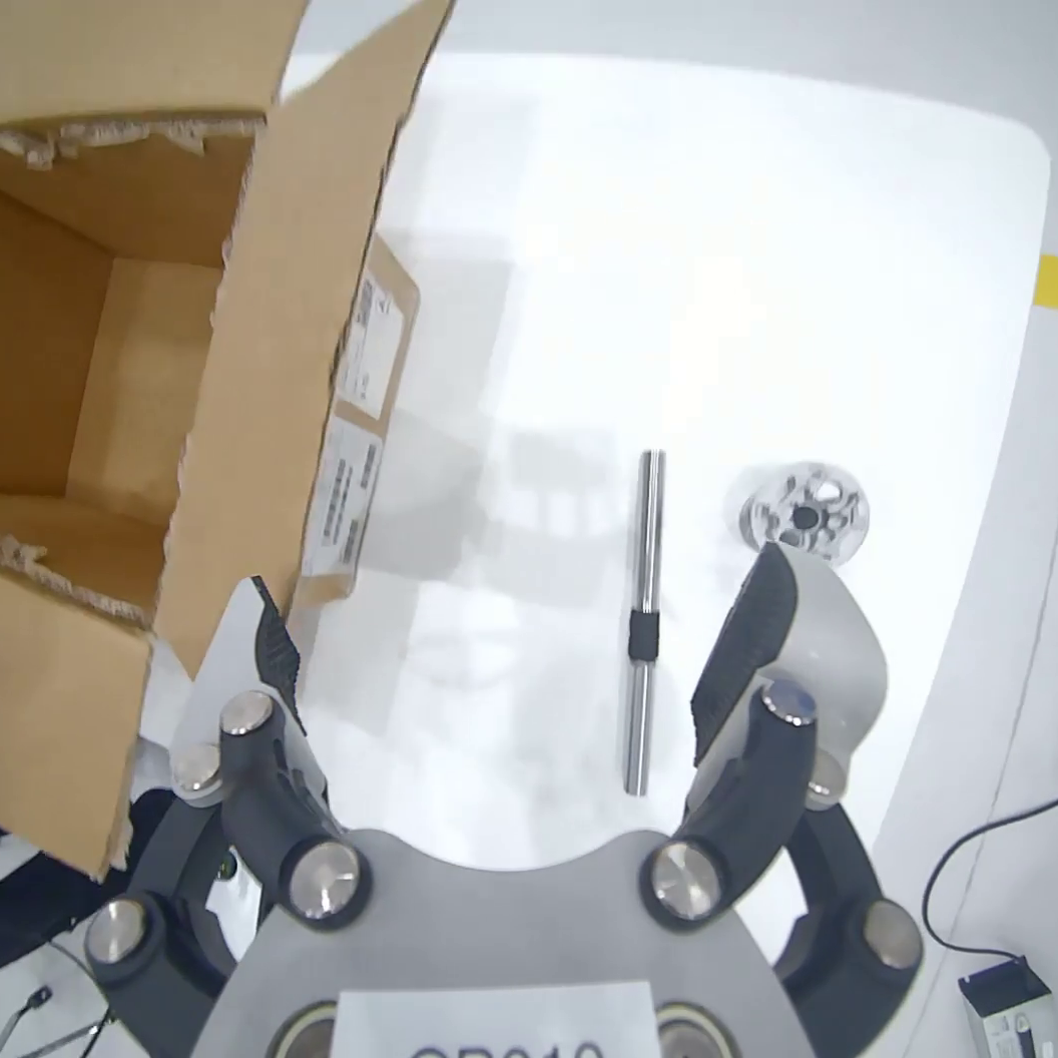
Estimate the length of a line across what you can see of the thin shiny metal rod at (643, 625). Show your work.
True span: about 22.1 cm
Endpoints: (637, 795), (650, 450)
Span in pixels = sqrt((650 - 637)^2 + (795 - 450)^2) = 345 px
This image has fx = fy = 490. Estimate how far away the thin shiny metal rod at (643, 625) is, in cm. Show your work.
Distance = focal length * true span / span in pixels = 490 * 22.1 / 345 = 31.4 cm
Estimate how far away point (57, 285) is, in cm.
34.7
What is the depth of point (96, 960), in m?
0.064
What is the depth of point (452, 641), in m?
0.350
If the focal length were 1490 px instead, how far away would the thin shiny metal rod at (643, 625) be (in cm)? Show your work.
Distance = focal length * true span / span in pixels = 1490 * 22.1 / 345 = 95.4 cm
